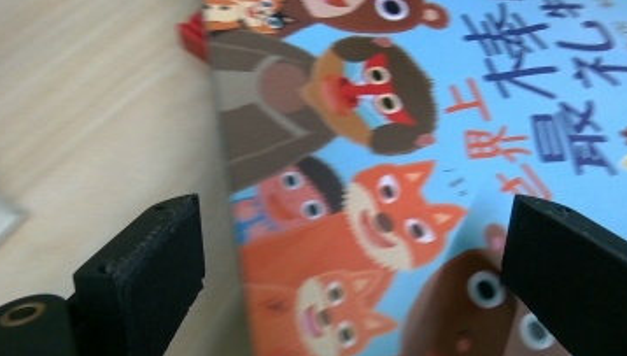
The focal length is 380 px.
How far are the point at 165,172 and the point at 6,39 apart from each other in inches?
3.36

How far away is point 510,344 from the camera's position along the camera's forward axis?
0.094m

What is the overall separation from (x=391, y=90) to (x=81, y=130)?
0.366 feet

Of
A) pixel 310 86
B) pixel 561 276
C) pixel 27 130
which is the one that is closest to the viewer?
pixel 561 276

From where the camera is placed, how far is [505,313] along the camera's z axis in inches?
3.53

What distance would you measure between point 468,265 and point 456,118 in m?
0.048

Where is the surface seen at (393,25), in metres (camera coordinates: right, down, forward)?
(0.028, -0.053, 0.133)

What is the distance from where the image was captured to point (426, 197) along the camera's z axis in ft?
0.352

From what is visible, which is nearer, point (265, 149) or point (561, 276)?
point (561, 276)

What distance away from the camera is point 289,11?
0.128 metres

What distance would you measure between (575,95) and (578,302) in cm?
9.4

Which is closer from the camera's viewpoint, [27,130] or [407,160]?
[407,160]

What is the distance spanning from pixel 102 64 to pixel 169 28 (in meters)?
0.031

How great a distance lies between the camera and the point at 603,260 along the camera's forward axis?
2.51 inches

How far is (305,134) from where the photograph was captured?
0.359ft

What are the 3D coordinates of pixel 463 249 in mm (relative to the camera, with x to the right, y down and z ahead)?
(41, 20, 103)

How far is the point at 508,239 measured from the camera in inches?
3.43

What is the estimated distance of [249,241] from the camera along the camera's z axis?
0.095 metres

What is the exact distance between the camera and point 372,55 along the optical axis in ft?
0.412

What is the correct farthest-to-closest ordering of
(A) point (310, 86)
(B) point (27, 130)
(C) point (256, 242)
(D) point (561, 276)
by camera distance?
(B) point (27, 130) > (A) point (310, 86) > (C) point (256, 242) > (D) point (561, 276)

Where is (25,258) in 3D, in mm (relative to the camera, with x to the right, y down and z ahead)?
(-91, 26, 120)

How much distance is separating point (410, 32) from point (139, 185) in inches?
4.30

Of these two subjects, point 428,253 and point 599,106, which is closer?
point 428,253
